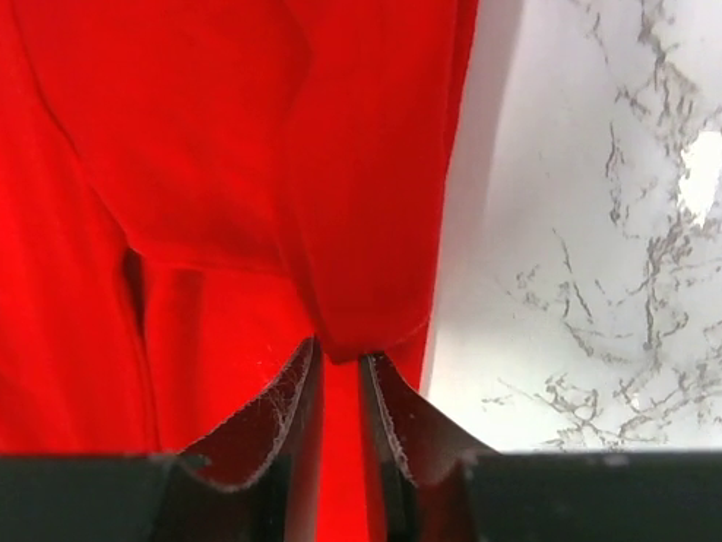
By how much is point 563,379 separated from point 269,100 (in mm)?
103

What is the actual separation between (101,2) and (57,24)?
0.018 metres

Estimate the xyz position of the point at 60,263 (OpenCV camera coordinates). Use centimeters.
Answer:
(-10.5, -0.3, 19.6)

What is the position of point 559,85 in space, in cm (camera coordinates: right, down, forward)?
(4.3, -4.0, 12.4)

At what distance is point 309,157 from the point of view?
13.4cm

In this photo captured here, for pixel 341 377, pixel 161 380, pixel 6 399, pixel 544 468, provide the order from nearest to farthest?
pixel 544 468, pixel 341 377, pixel 161 380, pixel 6 399

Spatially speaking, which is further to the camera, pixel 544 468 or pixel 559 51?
pixel 559 51

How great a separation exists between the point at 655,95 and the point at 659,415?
78 mm

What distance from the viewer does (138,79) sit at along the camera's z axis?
0.140 metres

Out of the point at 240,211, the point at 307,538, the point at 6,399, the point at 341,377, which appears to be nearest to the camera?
the point at 307,538

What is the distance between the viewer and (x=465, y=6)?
12.0cm

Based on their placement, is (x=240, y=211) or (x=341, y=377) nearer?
(x=240, y=211)

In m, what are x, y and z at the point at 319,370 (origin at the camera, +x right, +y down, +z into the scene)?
(-0.009, 0.022, 0.129)

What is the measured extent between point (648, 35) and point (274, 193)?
9.0 cm

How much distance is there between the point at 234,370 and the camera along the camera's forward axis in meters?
0.189

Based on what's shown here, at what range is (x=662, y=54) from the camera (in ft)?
0.377

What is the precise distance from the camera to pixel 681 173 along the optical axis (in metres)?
0.122

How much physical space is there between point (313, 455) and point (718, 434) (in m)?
0.102

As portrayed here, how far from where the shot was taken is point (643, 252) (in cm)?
13.1

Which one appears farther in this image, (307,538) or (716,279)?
(716,279)

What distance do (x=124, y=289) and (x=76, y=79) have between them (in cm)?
6.6

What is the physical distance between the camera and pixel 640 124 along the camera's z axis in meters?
0.121

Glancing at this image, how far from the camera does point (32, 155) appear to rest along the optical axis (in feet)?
0.585
